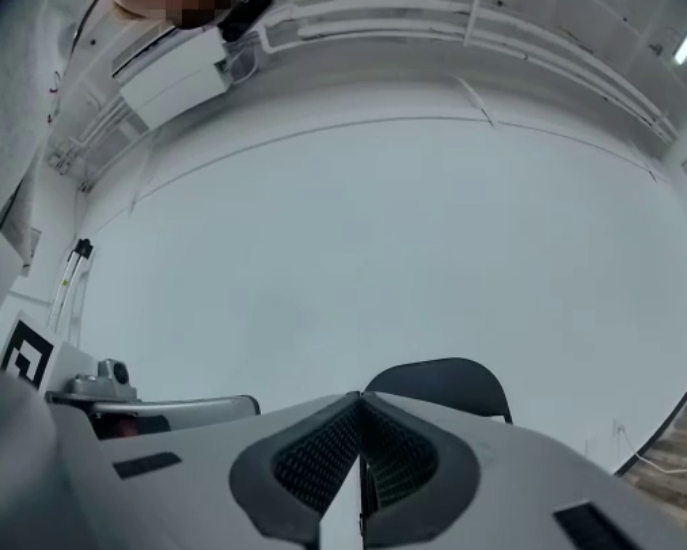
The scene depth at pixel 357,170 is 32.3 inches.
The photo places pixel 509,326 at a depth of 21.4 inches.
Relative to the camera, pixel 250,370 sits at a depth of 24.1 inches.
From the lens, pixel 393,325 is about 23.8 inches away.
